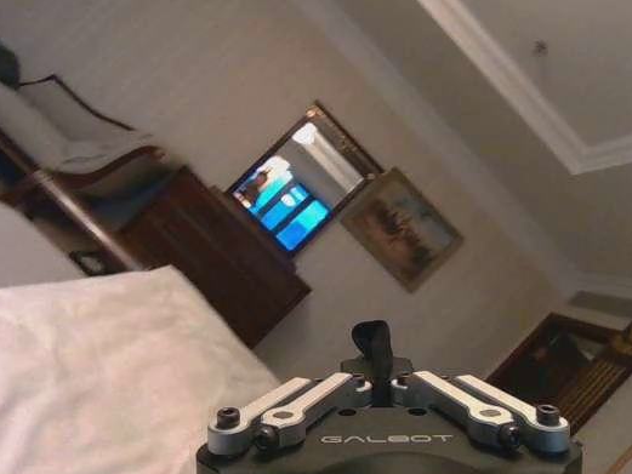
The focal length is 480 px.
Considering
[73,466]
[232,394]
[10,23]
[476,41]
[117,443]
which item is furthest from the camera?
[10,23]

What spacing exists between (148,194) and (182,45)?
1132 mm

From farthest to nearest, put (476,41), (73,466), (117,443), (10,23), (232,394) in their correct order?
(10,23)
(476,41)
(232,394)
(117,443)
(73,466)

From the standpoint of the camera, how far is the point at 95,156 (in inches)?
115.70

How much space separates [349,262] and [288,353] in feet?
2.746

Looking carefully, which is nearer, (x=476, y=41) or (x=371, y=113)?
(x=476, y=41)

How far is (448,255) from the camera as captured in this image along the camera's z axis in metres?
3.712

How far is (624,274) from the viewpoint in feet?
10.500

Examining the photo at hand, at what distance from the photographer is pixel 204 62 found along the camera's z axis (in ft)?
11.820

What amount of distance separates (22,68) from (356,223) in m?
2.594

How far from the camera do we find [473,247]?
3728mm

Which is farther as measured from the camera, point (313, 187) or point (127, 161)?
point (313, 187)

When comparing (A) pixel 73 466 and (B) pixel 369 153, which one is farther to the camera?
(B) pixel 369 153

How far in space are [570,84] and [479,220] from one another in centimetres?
145.9

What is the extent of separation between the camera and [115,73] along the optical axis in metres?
3.557

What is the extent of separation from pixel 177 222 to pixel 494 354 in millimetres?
2609

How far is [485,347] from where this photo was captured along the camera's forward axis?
12.212ft

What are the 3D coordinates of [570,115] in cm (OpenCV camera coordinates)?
(143.3, -68.3, 261.5)

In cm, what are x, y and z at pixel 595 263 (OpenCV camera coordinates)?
(208.2, 19.8, 341.6)

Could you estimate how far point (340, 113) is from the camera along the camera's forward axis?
3665 millimetres

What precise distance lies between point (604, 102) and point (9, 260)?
8.539 feet

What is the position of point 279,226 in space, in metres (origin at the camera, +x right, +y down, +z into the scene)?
(-0.264, -0.078, 3.607)

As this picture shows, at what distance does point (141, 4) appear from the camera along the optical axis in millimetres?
3576
